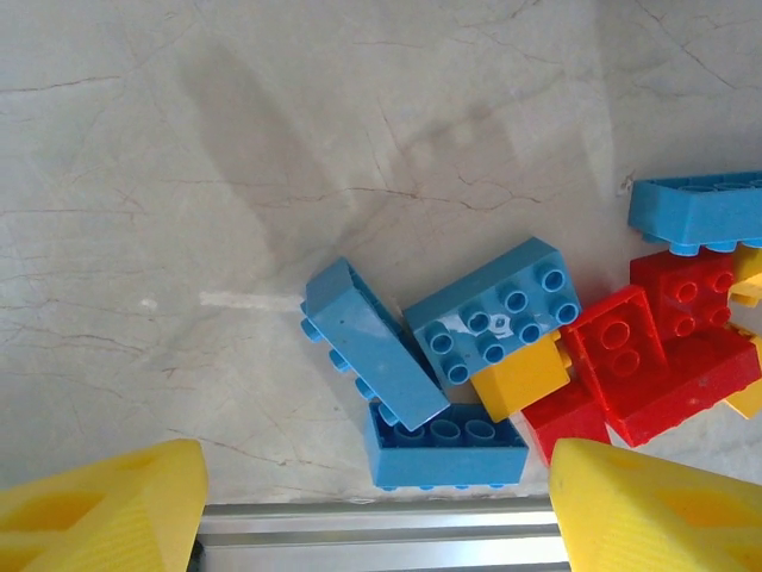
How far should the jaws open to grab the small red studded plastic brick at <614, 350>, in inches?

approx. 1.4 inches

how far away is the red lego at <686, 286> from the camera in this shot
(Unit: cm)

approx. 18.7 centimeters

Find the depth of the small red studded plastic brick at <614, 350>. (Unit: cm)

approx. 19.3 centimeters

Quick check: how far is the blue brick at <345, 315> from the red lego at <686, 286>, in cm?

approx. 13.9 centimeters

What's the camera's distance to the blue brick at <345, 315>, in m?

approx. 0.157 meters

